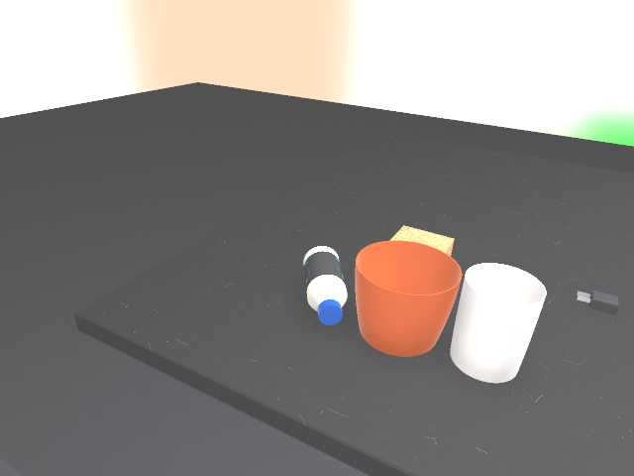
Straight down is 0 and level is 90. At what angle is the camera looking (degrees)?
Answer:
62
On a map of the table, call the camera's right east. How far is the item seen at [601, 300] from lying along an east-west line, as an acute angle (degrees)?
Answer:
27
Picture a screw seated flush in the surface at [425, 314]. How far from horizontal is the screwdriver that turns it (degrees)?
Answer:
5
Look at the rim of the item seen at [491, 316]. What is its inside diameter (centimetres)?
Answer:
7.9
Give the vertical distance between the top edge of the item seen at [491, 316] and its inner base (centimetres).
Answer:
10.5
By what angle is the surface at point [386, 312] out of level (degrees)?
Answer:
85
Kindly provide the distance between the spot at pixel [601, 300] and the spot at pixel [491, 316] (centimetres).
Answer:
26.6
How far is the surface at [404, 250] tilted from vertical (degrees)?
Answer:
3
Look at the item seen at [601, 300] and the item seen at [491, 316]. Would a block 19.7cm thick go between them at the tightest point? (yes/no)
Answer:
No.
